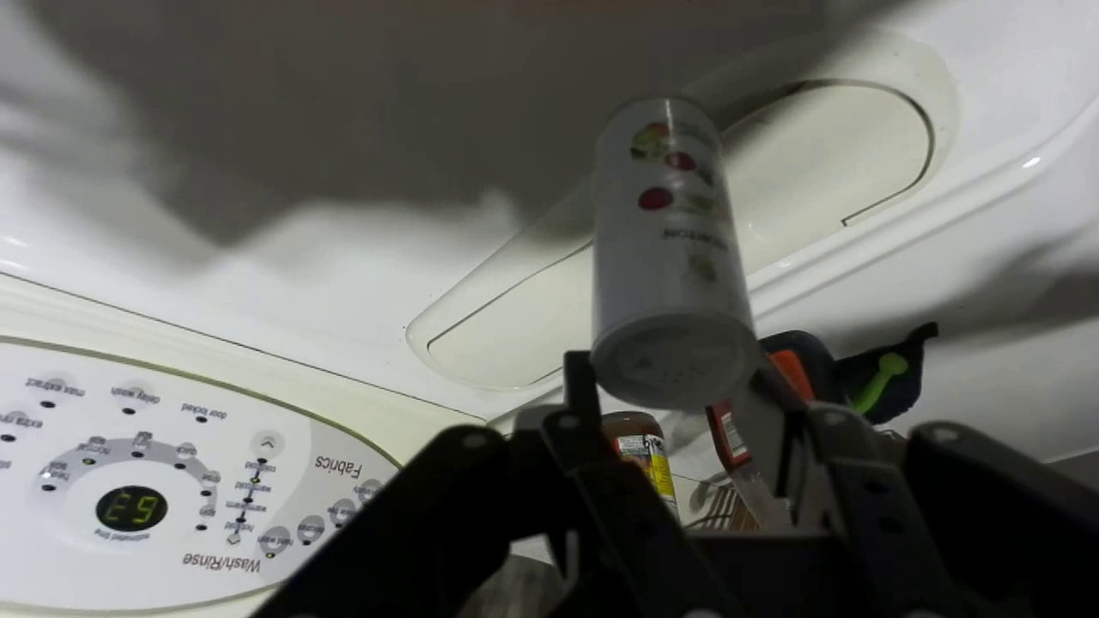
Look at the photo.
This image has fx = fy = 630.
I'm curious how wide the white bottle is.
Options: 1.8 cm | 3.8 cm | 0.9 cm
Answer: 3.8 cm
i need the depth for the control panel
Options: 50.3 cm | 35.4 cm | 24.9 cm | 71.5 cm
Answer: 35.4 cm
